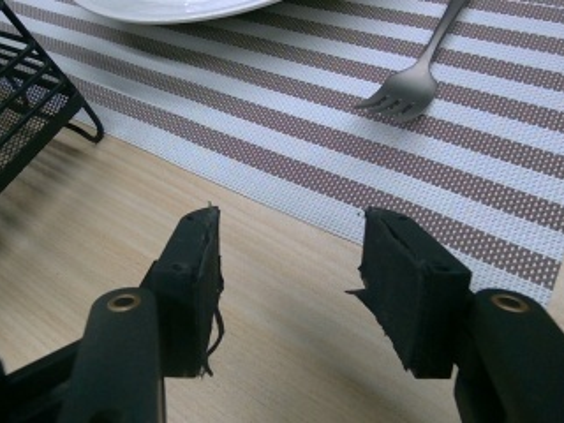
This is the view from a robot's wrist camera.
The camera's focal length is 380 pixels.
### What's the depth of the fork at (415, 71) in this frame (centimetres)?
Approx. 18.7 cm.

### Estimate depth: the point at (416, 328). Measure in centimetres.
Approx. 7.4 cm.

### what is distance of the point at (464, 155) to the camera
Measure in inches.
Approx. 6.4 in.

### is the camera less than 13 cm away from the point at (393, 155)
No.

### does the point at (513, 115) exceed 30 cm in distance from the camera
No.

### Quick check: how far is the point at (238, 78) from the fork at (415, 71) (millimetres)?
Approx. 88 mm.

